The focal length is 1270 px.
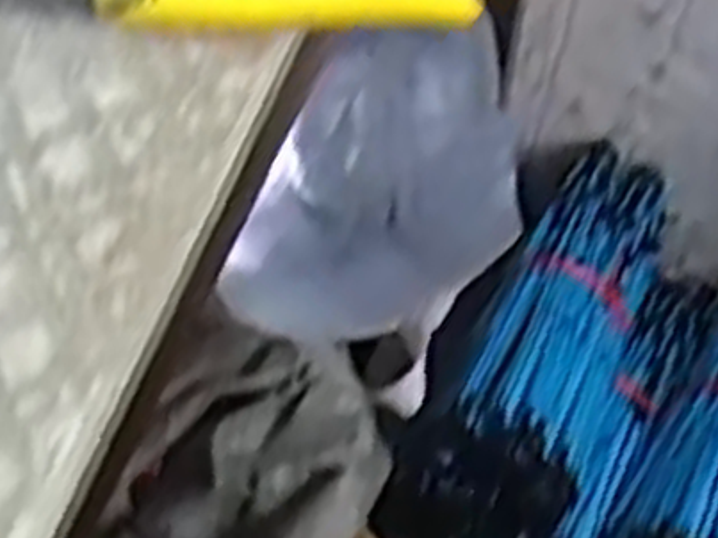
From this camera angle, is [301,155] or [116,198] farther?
[301,155]

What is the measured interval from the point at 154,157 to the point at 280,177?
2.622 feet

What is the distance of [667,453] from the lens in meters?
1.04

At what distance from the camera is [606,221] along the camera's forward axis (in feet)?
3.42

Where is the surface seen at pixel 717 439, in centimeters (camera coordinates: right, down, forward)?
(28.2, 13.6, 102.8)

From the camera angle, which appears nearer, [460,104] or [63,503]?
[63,503]

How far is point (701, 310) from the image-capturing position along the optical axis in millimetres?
1127

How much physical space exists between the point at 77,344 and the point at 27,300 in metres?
0.02

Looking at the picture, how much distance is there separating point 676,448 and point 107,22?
77.5 cm

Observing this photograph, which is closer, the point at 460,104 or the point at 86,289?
the point at 86,289

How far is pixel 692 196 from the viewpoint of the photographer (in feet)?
3.61

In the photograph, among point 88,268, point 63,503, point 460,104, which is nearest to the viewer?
point 63,503

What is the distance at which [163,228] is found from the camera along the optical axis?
1.100 feet

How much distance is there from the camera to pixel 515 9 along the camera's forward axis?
3.296 ft

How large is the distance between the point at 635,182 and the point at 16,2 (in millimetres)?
797

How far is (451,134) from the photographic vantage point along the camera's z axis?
932 mm

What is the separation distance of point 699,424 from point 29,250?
80.3cm

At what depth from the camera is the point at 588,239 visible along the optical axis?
1021 mm

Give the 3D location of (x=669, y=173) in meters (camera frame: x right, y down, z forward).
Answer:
(0.256, -0.078, 1.088)

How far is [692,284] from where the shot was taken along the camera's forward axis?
3.839 feet

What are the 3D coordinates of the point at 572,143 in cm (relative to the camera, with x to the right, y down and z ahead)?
(18.2, -10.7, 112.2)

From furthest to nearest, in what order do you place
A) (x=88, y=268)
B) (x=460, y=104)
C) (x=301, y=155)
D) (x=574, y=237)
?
1. (x=301, y=155)
2. (x=574, y=237)
3. (x=460, y=104)
4. (x=88, y=268)

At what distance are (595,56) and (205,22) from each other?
0.69 meters
